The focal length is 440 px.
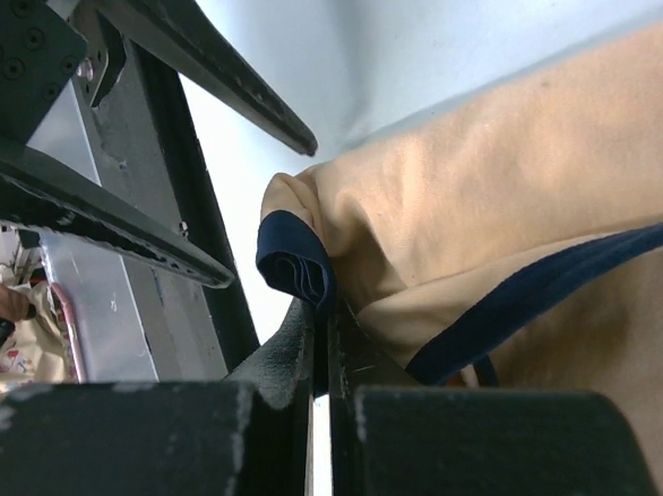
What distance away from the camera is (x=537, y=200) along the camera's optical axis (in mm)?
100

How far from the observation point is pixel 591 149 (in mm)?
92

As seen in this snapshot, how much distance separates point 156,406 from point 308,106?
0.141 m

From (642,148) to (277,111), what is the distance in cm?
8.7

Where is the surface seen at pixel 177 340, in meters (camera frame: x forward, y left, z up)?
(0.288, 0.102, -0.061)

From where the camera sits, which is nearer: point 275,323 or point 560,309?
point 560,309

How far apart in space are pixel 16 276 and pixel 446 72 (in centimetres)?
97.2

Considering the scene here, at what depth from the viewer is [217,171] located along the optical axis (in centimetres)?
21.2

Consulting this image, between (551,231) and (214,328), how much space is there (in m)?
0.194

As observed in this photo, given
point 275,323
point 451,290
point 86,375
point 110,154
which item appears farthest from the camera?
point 86,375

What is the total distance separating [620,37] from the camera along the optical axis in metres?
0.088

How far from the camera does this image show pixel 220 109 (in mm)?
200

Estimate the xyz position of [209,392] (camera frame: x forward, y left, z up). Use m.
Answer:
(0.034, 0.010, -0.011)

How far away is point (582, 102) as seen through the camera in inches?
3.61

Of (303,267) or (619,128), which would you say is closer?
(619,128)

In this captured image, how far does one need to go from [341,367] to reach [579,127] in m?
0.070

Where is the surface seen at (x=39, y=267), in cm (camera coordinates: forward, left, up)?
(80.9, 54.6, -3.6)

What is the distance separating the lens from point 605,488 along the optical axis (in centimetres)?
3.0

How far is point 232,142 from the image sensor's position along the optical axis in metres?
0.199

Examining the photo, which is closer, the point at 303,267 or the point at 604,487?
the point at 604,487

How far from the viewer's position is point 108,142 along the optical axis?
12.03 inches

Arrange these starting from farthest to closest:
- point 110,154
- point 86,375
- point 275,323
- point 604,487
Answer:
1. point 86,375
2. point 110,154
3. point 275,323
4. point 604,487

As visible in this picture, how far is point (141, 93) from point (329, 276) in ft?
0.630
